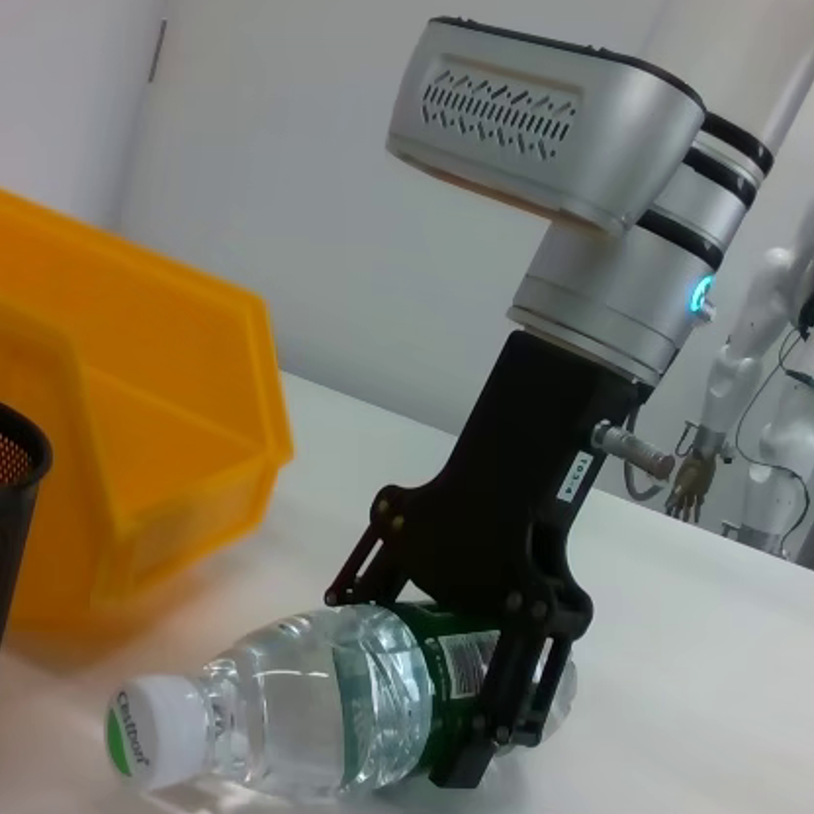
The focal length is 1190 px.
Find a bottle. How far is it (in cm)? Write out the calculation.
Position in the image: (329, 703)
Edge pixels: (293, 616), (313, 799)
Apparent size = √((313 − 293)² + (799 − 616)²) = 184 px
Real size ≈ 5.5 cm
Distance from the camera = focal length × real size ÷ apparent size = 1190 × 5.5 ÷ 184 = 35.6 cm
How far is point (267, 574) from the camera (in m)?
0.54
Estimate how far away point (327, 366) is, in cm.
87.1
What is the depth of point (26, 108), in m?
0.69
